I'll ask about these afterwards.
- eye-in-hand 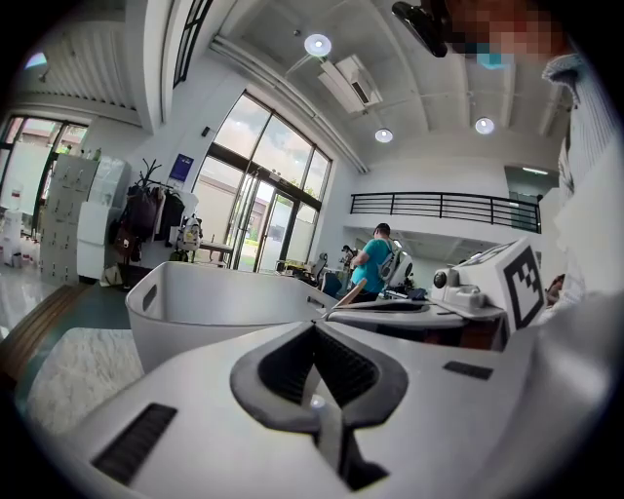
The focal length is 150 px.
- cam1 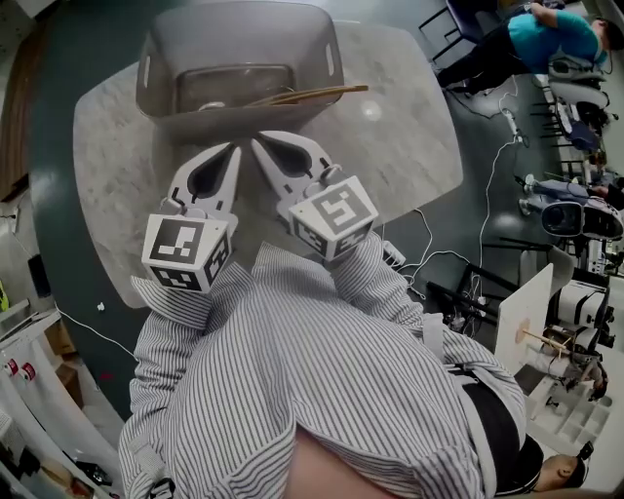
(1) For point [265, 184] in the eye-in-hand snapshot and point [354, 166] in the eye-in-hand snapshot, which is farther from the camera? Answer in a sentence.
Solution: Comparing point [354, 166] in the eye-in-hand snapshot and point [265, 184] in the eye-in-hand snapshot, the more distant object is point [354, 166] in the eye-in-hand snapshot.
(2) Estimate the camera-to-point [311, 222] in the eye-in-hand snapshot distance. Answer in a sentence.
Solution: From where the picture was taken, point [311, 222] in the eye-in-hand snapshot is about 4.56 metres away.
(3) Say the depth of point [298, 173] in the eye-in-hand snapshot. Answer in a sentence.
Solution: Point [298, 173] in the eye-in-hand snapshot has a depth from the camera of 3.95 metres.
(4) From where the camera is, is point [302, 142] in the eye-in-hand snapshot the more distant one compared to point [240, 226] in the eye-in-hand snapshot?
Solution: Yep
